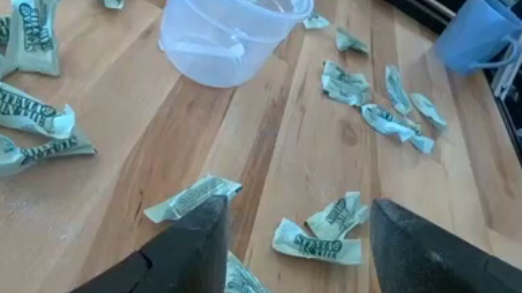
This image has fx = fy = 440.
Along where the gripper points, the separation between its tips and the paper at (186, 197) is 135 millimeters.
The off-center distance of the paper at (186, 197) from the gripper centerline is 57 millimeters to the left.
Right now, the thin white packet at (18, 112) is 199 millimeters from the gripper tips.
